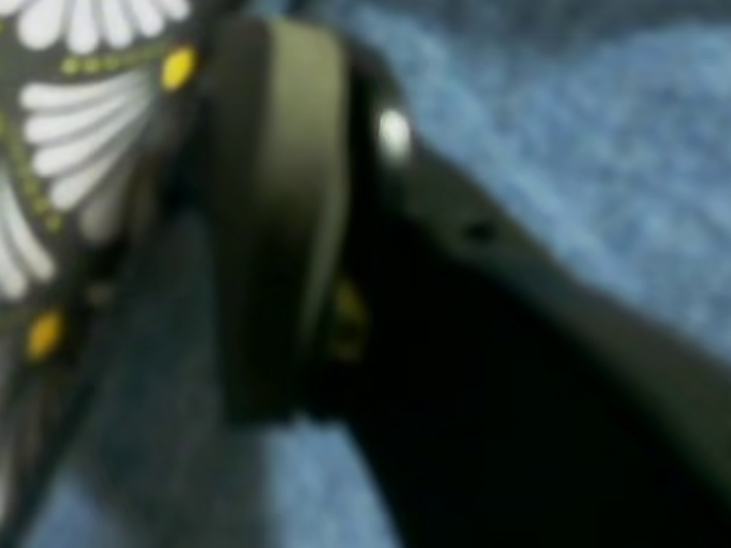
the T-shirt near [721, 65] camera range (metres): 0.149
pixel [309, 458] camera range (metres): 0.123
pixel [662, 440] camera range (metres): 0.067
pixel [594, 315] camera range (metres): 0.077
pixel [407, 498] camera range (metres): 0.095
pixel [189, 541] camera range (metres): 0.119
